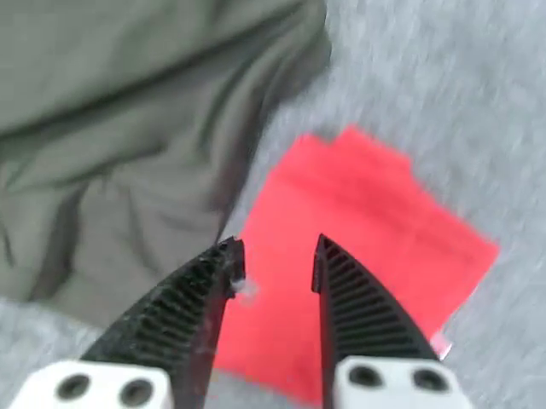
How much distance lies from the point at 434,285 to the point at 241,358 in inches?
5.15

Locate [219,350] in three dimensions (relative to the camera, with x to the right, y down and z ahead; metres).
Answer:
(-0.030, 0.094, 0.241)

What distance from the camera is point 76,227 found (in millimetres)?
222

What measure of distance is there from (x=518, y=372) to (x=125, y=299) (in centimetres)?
32.0

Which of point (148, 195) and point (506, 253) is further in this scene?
point (506, 253)

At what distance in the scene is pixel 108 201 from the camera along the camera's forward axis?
0.223 metres

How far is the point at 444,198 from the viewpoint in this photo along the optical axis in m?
0.273

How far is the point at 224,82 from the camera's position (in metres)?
0.224

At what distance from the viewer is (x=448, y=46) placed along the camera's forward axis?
0.251m

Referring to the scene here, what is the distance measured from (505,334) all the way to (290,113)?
0.822ft

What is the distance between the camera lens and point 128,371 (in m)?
0.076

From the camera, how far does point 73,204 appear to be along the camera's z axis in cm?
21.9

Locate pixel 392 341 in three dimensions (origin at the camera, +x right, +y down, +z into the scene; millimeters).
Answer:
(28, 32, 88)

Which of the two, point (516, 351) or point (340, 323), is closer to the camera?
point (340, 323)

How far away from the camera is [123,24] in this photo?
0.678 ft

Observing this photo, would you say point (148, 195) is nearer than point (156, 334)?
No

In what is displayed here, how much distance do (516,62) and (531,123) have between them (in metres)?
0.045
